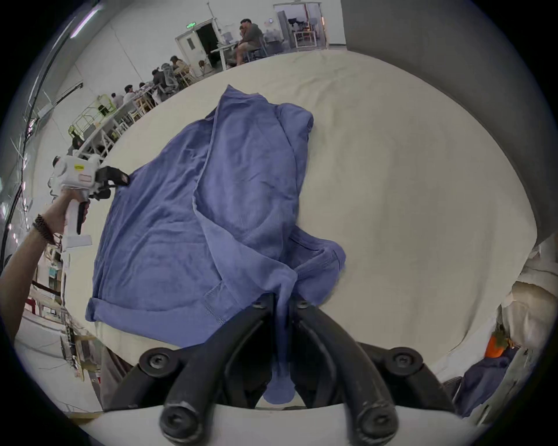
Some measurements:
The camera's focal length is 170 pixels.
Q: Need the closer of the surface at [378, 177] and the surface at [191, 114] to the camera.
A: surface at [378, 177]
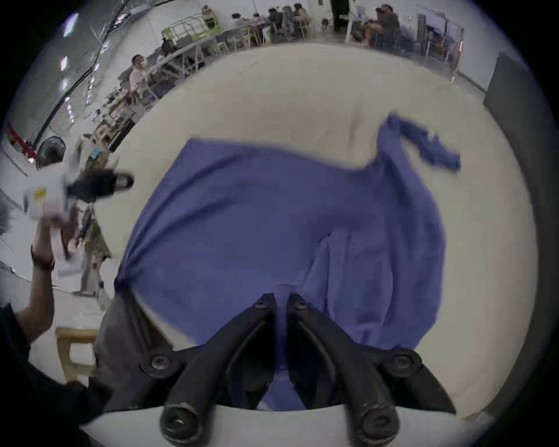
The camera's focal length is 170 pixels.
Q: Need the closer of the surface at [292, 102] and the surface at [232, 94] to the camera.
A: surface at [292, 102]
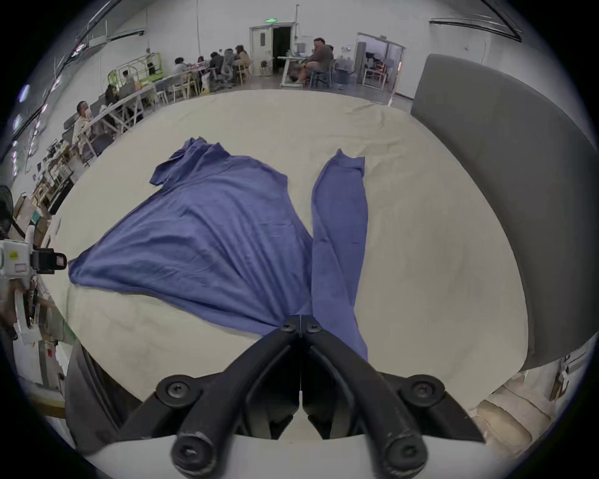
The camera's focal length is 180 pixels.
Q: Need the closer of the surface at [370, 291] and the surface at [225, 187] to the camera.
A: surface at [370, 291]
